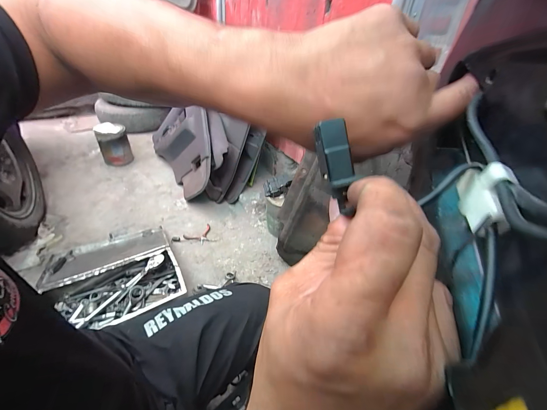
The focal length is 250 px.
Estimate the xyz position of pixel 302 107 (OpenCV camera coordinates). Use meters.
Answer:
(0.017, -0.058, 0.152)

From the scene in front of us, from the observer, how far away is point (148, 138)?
1871 millimetres

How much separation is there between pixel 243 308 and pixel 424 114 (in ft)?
1.554

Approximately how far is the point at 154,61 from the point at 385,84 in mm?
158

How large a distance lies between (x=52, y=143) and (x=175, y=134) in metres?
1.212

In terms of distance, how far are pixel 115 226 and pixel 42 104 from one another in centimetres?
112.5

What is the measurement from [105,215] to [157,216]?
26.5cm

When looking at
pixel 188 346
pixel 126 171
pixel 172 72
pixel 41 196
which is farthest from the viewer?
pixel 126 171

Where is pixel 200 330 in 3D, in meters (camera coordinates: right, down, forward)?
(-0.136, 0.234, 0.477)

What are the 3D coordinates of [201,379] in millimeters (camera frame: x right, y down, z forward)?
(-120, 291, 423)

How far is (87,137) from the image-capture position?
1.894 m

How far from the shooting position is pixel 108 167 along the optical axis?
1577mm

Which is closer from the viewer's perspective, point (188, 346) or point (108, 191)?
point (188, 346)

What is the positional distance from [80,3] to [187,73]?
123 mm

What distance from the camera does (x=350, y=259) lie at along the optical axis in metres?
0.085

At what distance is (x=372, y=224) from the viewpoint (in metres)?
0.083

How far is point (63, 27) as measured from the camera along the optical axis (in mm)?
203

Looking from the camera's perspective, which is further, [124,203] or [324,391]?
[124,203]

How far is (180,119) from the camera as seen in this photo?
141.2 centimetres

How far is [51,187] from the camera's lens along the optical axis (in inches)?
56.93

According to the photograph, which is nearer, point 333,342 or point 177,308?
point 333,342

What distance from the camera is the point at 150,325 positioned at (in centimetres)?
48.6

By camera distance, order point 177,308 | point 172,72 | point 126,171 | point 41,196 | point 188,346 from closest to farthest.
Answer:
1. point 172,72
2. point 188,346
3. point 177,308
4. point 41,196
5. point 126,171
